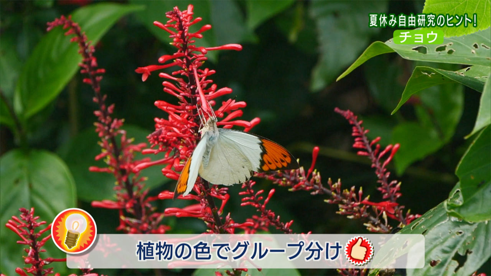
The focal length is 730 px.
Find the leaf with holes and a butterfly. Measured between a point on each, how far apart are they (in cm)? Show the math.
Leaf with holes: at (441, 78), depth ≈ 45.3 cm
Butterfly: at (231, 157), depth ≈ 46.8 cm
Difference across the image ≈ 14.0 cm
Depth difference = 46.8 - 45.3 = 1.5 cm
Distance = √(difference across the image² + depth difference²) = √(14.0² + 1.5²) = 14.1 cm
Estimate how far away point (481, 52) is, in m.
0.46
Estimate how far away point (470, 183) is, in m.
0.40
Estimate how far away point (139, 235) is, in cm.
52.8
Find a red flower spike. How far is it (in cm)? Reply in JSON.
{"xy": [114, 149], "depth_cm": 53.7}
